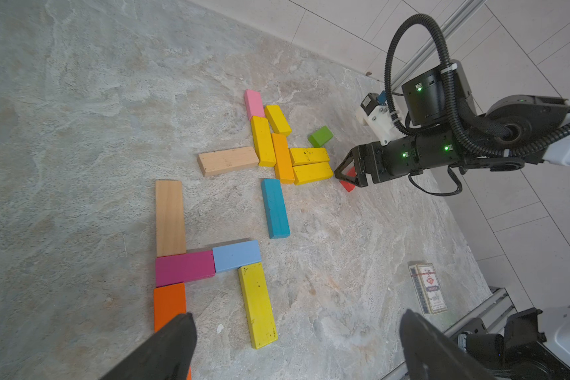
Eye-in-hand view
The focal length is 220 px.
How wide do my fingers need to spread to hold the long yellow block at x=258, y=308 in centimeters? Answer in JSON.

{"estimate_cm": 3}

